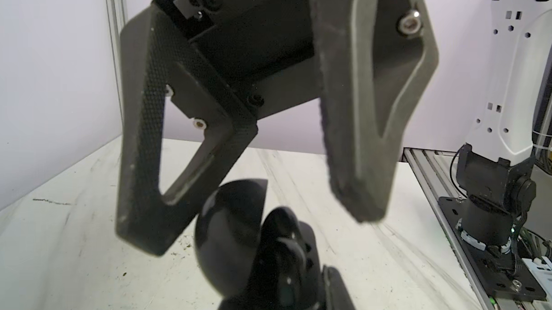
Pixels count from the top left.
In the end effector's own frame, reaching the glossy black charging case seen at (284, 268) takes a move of 0.1 cm to the left, 1.9 cm up and 0.9 cm back.
